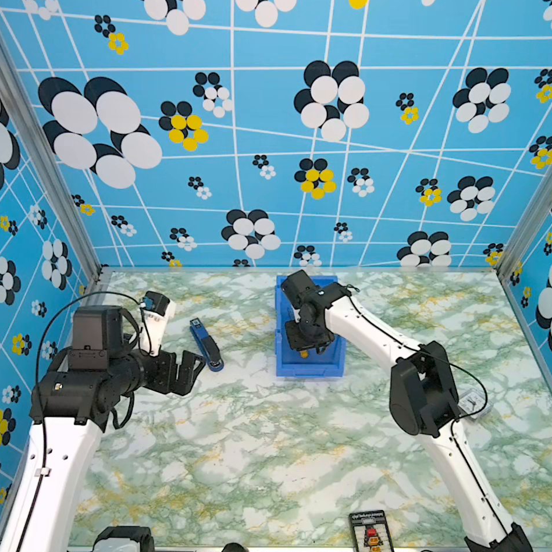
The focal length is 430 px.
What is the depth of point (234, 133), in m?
0.965
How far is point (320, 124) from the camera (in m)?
0.947
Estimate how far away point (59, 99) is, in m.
0.891
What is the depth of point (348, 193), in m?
1.078
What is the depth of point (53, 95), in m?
0.889
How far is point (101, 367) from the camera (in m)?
0.537
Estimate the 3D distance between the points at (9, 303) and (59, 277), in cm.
22.2
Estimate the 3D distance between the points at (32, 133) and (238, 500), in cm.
88.1
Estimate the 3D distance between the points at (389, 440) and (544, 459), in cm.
31.5
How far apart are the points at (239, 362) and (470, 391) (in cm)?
52.8
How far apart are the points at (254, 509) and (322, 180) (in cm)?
75.7
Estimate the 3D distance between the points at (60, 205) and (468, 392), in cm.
106.6
